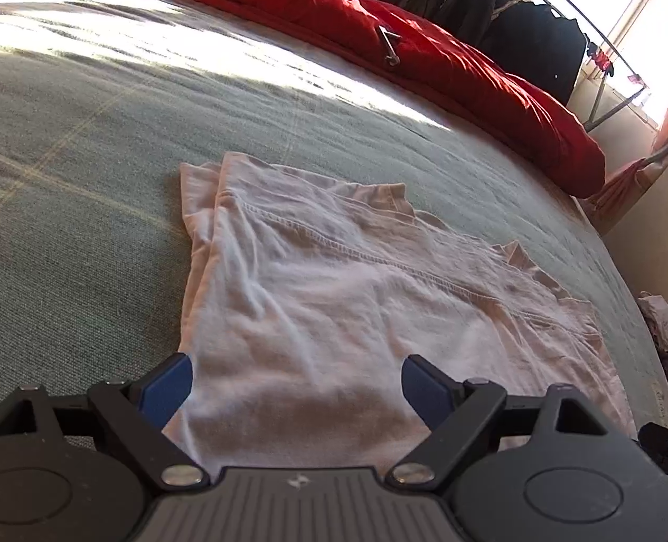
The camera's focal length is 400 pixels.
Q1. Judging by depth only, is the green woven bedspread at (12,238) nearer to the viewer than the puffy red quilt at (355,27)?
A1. yes

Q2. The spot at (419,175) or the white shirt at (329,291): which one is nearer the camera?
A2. the white shirt at (329,291)

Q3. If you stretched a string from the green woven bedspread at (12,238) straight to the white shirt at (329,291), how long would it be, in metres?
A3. 0.190 metres

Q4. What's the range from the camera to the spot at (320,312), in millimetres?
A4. 232 millimetres

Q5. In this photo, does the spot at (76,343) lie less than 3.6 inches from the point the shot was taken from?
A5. no

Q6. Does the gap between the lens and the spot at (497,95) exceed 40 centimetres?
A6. yes

